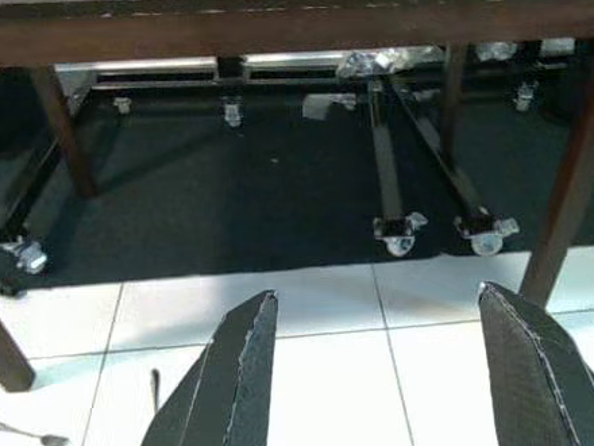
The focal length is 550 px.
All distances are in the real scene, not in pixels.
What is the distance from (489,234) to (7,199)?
962 mm

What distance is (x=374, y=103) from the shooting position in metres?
1.407

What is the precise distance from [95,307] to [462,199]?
76.7 cm

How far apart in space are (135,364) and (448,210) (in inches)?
28.33

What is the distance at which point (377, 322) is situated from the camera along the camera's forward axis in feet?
3.415

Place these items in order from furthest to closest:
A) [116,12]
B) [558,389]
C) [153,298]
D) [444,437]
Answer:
[153,298] > [444,437] > [116,12] > [558,389]

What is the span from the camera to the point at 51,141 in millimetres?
1281

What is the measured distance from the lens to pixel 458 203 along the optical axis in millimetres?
1147

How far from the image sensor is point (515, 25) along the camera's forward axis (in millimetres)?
578

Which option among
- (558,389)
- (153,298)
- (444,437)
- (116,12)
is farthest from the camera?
(153,298)

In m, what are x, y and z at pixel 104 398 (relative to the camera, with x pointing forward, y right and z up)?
(0.952, -0.326, -0.298)

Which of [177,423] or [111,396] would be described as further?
[111,396]

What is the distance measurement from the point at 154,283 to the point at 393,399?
0.532m

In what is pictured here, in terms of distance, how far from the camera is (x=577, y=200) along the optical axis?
2.492ft

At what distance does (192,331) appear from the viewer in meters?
1.042

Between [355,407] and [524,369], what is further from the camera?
[355,407]

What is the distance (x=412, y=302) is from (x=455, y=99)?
0.510 metres

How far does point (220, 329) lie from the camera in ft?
0.326

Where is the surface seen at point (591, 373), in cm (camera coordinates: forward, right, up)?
(7.9, 4.4, -2.2)

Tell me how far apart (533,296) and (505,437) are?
2.874 feet

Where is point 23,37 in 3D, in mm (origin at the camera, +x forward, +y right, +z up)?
(560, -267, 182)

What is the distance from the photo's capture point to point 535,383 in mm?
81
